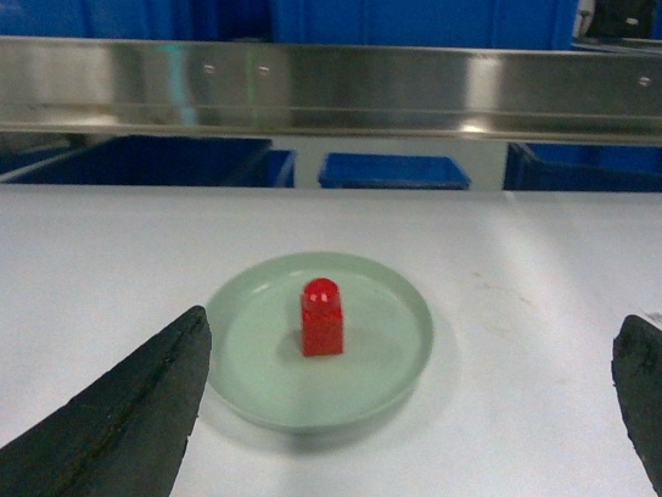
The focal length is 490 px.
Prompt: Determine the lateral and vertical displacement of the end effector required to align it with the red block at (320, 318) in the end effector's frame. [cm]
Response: left 4.5 centimeters / down 16.6 centimeters

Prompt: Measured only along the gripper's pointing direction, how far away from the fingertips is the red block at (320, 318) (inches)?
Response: 7.1 inches

